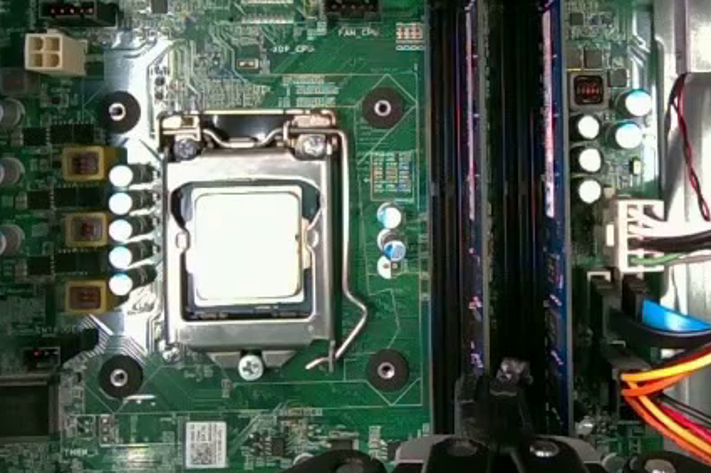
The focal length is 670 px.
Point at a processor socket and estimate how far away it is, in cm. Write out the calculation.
Position in the image: (250, 242)
Edge pixels: (253, 111), (256, 351)
Span in the image = √((256 − 253)² + (351 − 111)²) = 240 px
Physical span ≈ 6.7 cm
Distance = focal length × physical span / span in the image = 670 × 6.7 / 240 = 18.7 cm
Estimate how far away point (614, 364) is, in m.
0.172
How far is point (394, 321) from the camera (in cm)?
19.0
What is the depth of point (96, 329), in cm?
18.6
